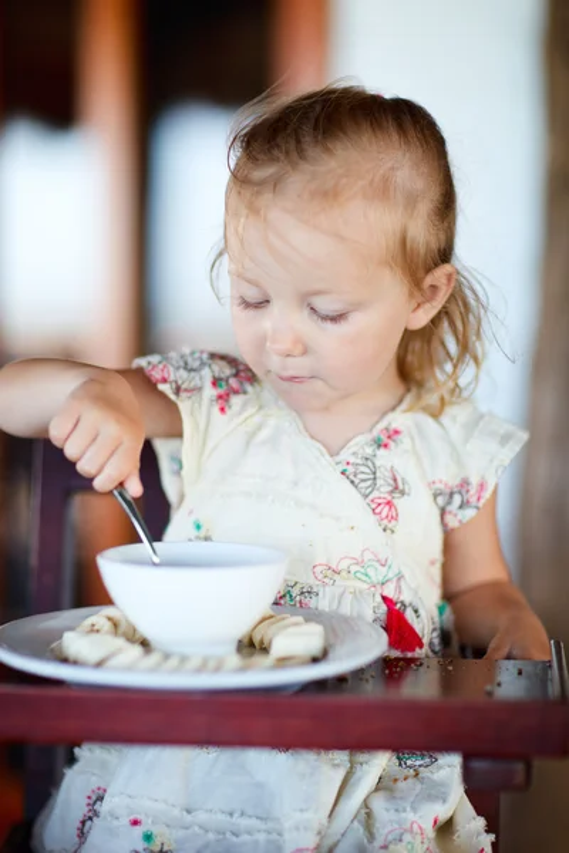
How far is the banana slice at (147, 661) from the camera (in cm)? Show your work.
Opposite edges: (133, 664), (164, 661)
Actual size: about 2.3 cm
Apparent size = sqrt((164 - 133)^2 + (664 - 661)^2) = 31 px
Focal length: about 1090 px
Depth = focal length * actual size / apparent size = 1090 * 2.3 / 31 = 80.9 cm
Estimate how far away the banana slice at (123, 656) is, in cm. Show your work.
Opposite edges: (104, 668), (141, 645)
Actual size: about 3.1 cm
Apparent size = sqrt((141 - 104)^2 + (668 - 645)^2) = 44 px
Depth = focal length * actual size / apparent size = 1090 * 3.1 / 44 = 76.8 cm
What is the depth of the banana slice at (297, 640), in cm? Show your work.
Opposite edges: (270, 641), (325, 641)
Actual size: about 4.1 cm
Apparent size = 325 - 270 = 55 px
Depth = focal length * actual size / apparent size = 1090 * 4.1 / 55 = 81.3 cm
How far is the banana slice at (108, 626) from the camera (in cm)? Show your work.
Opposite edges: (76, 629), (148, 643)
Actual size: about 5.9 cm
Apparent size = sqrt((148 - 76)^2 + (643 - 629)^2) = 73 px
Depth = focal length * actual size / apparent size = 1090 * 5.9 / 73 = 88.1 cm
